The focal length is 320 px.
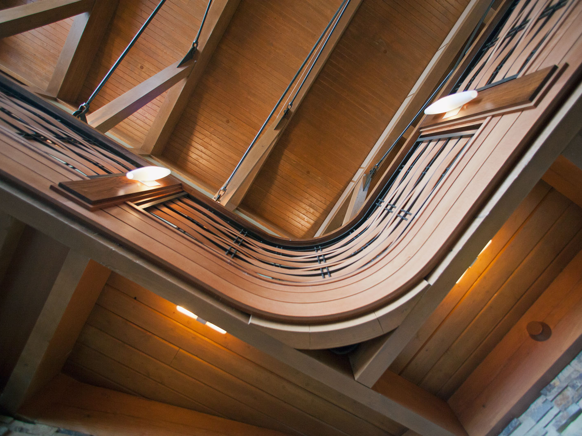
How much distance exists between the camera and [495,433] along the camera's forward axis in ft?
6.57

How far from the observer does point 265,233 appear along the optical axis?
323 cm

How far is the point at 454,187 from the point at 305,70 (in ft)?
12.3

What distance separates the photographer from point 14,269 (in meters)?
2.10

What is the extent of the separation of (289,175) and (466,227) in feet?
13.1

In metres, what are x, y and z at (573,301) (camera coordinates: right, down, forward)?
(1.80, 0.53, 1.97)

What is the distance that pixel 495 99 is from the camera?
2.00 m

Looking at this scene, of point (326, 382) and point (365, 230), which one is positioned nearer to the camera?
point (326, 382)

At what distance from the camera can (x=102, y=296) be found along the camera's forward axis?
7.54 ft

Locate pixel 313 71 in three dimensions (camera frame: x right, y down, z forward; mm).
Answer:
(338, -2216, 4752)

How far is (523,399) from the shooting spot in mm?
1931

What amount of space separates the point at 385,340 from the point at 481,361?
1.05 m

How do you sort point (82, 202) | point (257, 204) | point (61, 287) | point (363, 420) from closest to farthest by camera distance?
point (82, 202)
point (61, 287)
point (363, 420)
point (257, 204)

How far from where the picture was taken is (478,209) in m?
1.71

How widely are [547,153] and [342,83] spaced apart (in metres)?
3.99

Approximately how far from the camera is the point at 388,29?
4890 mm

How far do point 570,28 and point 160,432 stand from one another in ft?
12.0

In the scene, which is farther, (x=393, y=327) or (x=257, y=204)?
(x=257, y=204)

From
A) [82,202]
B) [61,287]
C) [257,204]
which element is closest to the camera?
[82,202]

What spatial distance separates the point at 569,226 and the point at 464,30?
3.62 meters

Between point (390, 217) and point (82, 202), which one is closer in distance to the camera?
point (82, 202)

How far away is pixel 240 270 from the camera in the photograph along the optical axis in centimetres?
212

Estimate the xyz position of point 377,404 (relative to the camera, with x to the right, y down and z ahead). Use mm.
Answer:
(520, 1114, 1875)
